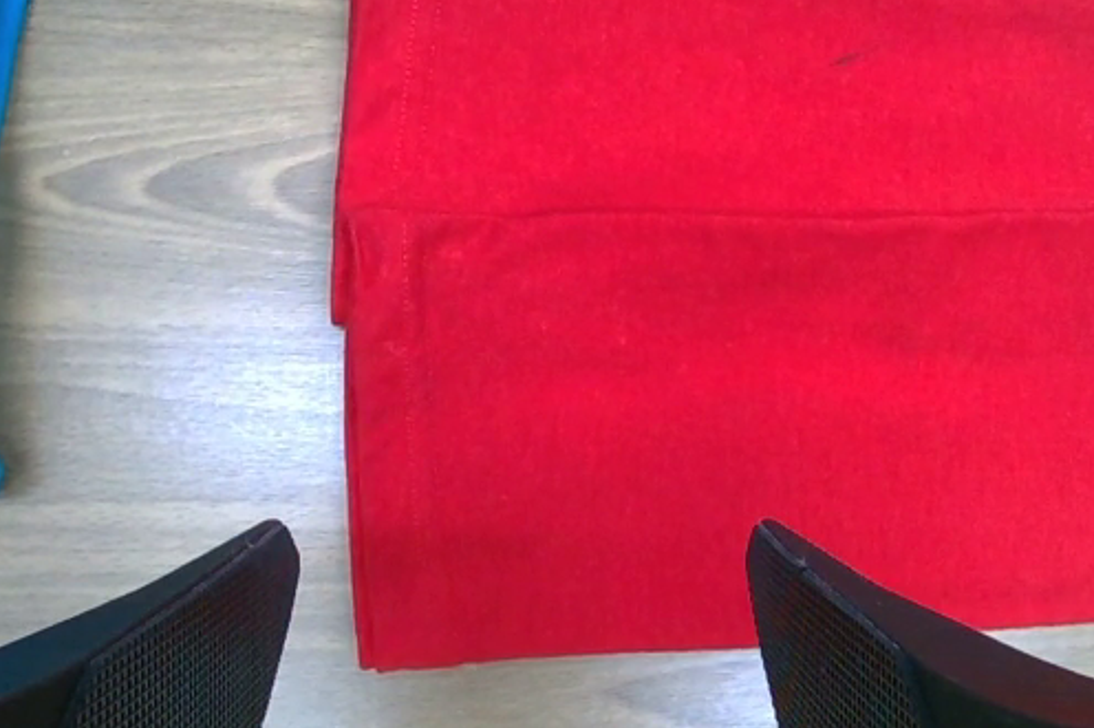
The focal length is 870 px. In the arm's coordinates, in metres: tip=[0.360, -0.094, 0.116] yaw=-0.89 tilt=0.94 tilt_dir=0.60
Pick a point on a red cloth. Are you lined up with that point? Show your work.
Red cloth: at (852, 248)
Going straight down, the gripper lands at: (496, 521)
Gap right in the picture ≈ 0.106 m
Gap up in the picture ≈ 0.080 m
Picture right, in the arm's axes = (cos(yaw), sin(yaw)) = (cos(-0.89), sin(-0.89)) = (0.629, -0.777)
Picture up, in the arm's axes = (-sin(yaw), cos(yaw)) = (0.777, 0.629)
Move = gap right × picture right + gap up × picture up = 0.106 × (0.629, -0.777) + 0.080 × (0.777, 0.629) = (0.129, -0.032) m
Target = tip + move = (0.360, -0.094) + (0.129, -0.032) = (0.489, -0.126) m
Distance to move = √(0.129² + (-0.032)²) = 0.133 m
Lined up (within 0.02 m)? 0.133 ≥ 0.02, so no
